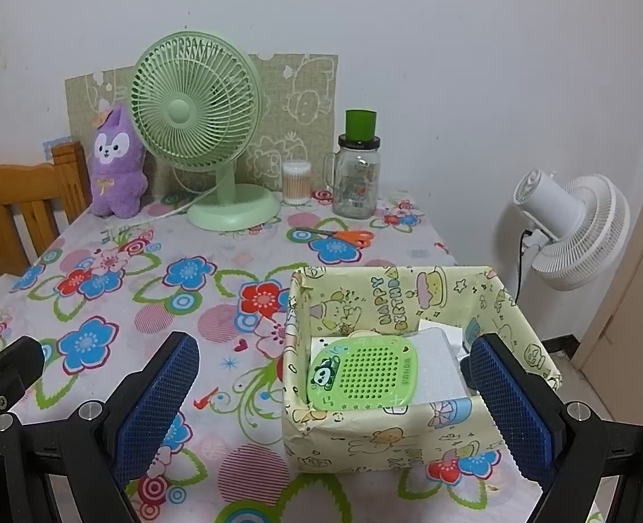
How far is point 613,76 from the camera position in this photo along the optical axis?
0.61 meters

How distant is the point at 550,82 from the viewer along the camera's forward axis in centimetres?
62.9

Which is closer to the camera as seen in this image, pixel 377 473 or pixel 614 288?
pixel 377 473

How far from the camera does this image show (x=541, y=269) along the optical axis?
26.74 inches

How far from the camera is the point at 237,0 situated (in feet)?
1.69

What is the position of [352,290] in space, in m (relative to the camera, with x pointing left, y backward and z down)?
(-0.028, -0.321, 0.027)

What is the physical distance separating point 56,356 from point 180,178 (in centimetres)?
47.7

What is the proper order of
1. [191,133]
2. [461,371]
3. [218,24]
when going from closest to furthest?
[461,371]
[191,133]
[218,24]

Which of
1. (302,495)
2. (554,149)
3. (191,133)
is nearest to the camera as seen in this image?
(302,495)

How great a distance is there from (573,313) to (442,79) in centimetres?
107.7

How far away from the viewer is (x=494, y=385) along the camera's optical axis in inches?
3.62

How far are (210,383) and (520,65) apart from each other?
0.84 metres

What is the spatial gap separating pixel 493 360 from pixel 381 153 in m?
0.67

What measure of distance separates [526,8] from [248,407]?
2.943ft

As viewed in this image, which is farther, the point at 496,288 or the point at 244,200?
the point at 244,200

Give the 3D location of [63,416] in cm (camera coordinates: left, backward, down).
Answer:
(25.9, -25.7, 16.0)

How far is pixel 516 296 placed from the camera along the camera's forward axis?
76.3cm

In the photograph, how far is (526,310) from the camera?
1086 millimetres

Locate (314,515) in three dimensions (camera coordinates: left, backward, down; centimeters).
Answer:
(0.7, -21.4, 19.2)

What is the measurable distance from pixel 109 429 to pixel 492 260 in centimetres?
98.4

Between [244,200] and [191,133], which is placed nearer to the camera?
[191,133]

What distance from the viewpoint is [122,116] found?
0.58m

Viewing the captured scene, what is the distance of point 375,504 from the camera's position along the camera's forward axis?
22.2 centimetres
